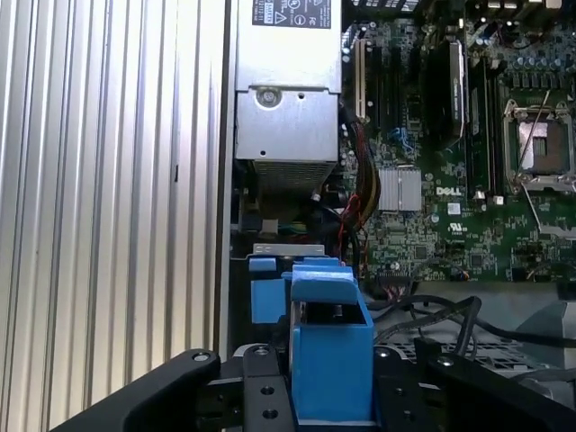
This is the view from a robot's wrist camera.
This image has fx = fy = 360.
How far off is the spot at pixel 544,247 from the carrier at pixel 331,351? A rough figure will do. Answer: 368 millimetres.
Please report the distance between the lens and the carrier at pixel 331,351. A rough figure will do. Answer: 100 millimetres.
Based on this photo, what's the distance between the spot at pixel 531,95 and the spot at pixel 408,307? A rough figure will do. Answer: 262 millimetres.
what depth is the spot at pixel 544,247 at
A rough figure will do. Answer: 366 millimetres.
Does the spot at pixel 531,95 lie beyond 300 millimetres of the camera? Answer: Yes.
